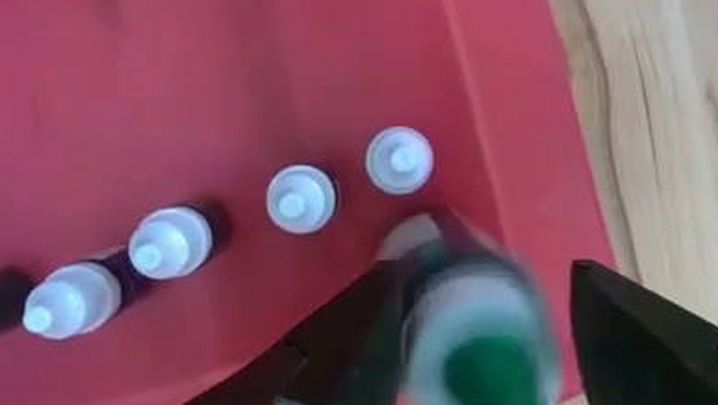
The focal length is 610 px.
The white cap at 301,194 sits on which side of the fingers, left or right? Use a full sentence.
To reach the white cap at 301,194, the hand has to go left.

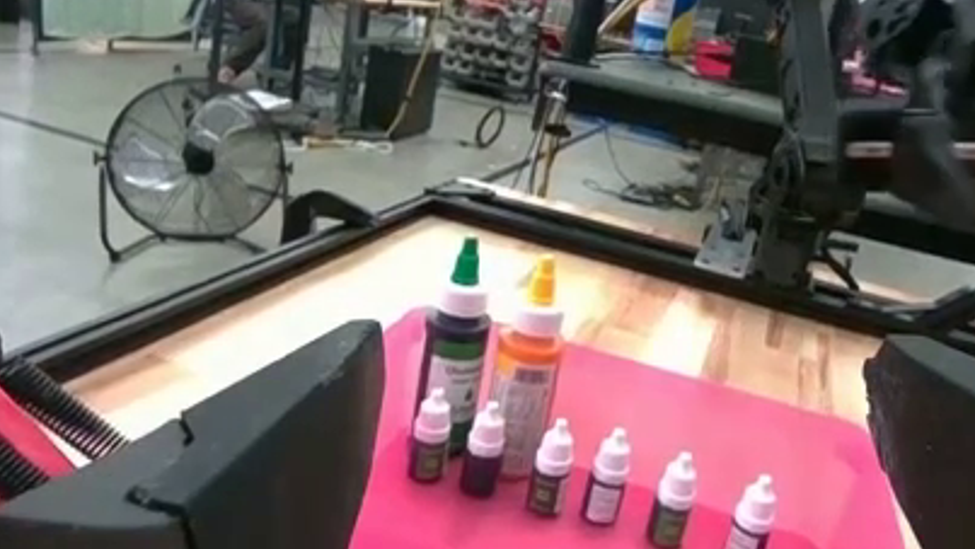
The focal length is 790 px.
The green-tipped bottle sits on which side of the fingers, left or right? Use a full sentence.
To reach the green-tipped bottle, the hand has to go left.

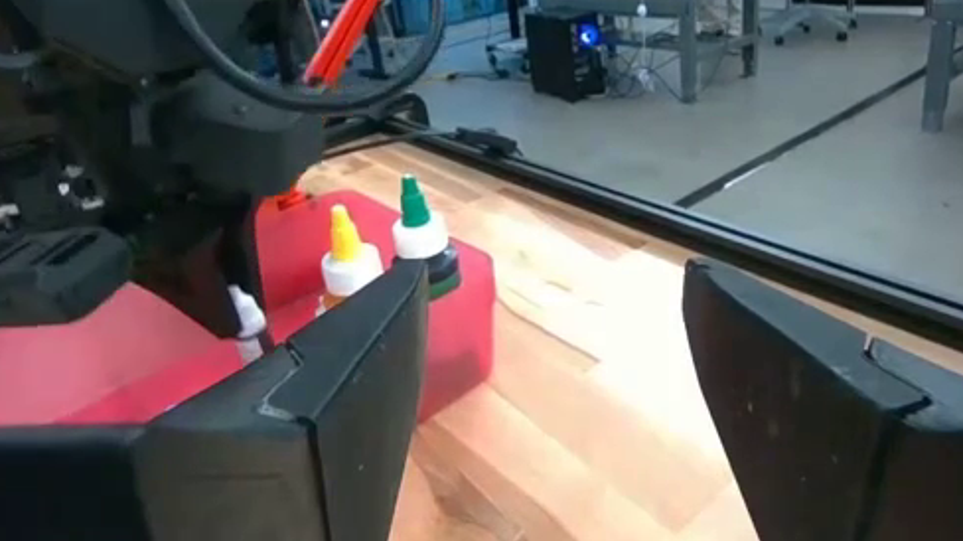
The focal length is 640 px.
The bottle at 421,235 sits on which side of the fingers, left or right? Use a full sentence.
To reach the bottle at 421,235, the hand has to go left.

